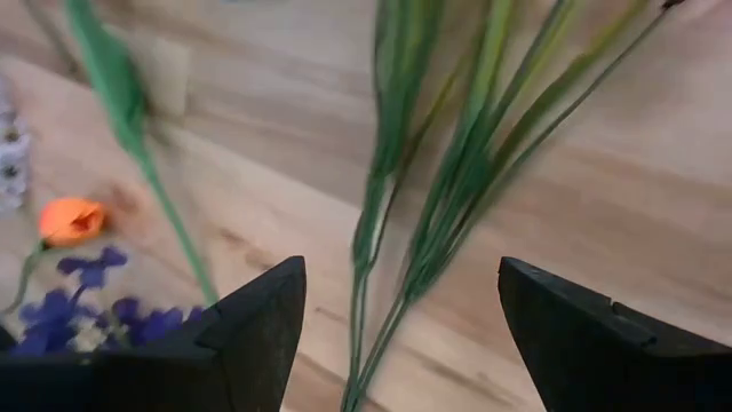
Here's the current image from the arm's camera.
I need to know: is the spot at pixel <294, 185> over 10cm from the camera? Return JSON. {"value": true}
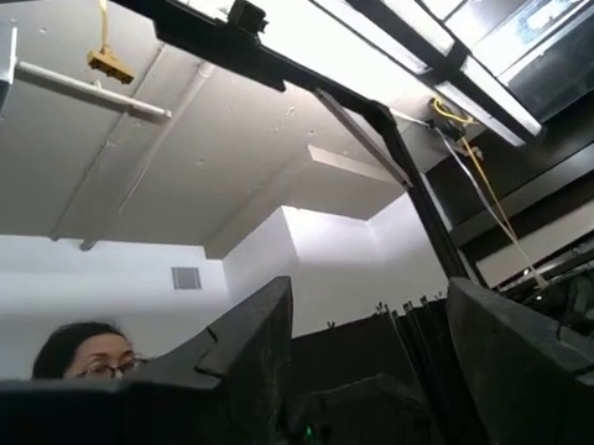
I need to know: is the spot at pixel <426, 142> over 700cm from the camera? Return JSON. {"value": false}
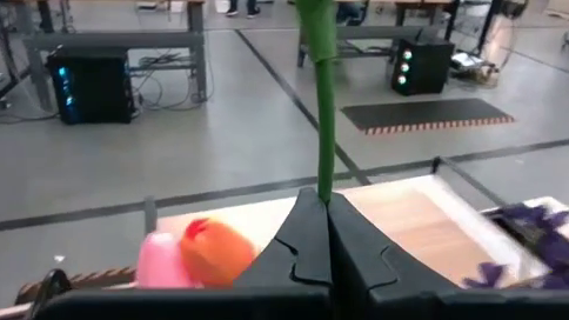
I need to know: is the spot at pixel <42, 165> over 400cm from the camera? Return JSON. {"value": false}
